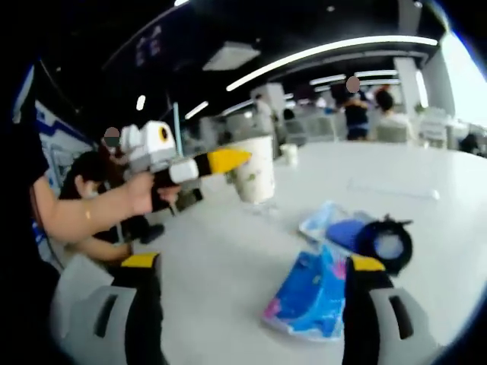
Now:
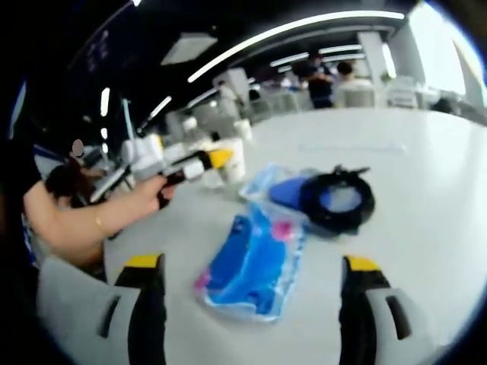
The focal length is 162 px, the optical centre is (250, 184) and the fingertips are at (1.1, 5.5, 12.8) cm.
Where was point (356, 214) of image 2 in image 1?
[398, 261]
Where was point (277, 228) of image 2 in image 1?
[338, 267]
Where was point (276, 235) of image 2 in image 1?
[337, 273]
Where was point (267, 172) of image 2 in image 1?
[324, 211]
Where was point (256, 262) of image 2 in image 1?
[324, 297]
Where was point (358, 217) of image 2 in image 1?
[398, 262]
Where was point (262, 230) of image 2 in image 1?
[329, 270]
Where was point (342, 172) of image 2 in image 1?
[390, 222]
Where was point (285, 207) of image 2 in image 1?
[342, 248]
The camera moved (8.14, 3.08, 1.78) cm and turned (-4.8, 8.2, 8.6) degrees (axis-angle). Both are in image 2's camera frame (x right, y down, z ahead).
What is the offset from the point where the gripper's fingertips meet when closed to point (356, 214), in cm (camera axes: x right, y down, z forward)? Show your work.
Match in image 1: (398, 261)
Lens distortion: too large to triangulate
Depth ≈ 15.0 cm
Right of the camera ≈ 11.7 cm
Down from the camera ≈ 3.3 cm
Offset = (right, down, depth) − fingertips = (11.7, 3.3, 15.0) − (1.1, 5.5, 12.8) = (10.6, -2.2, 2.2) cm
Is that point where the fingertips would close? no
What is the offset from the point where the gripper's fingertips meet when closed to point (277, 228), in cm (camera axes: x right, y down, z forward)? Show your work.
Match in image 1: (338, 267)
Lens distortion: too large to triangulate
Depth ≈ 19.8 cm
Right of the camera ≈ 3.4 cm
Down from the camera ≈ 5.5 cm
Offset = (right, down, depth) − fingertips = (3.4, 5.5, 19.8) − (1.1, 5.5, 12.8) = (2.3, 0.0, 7.0) cm
Is that point where the fingertips would close? no
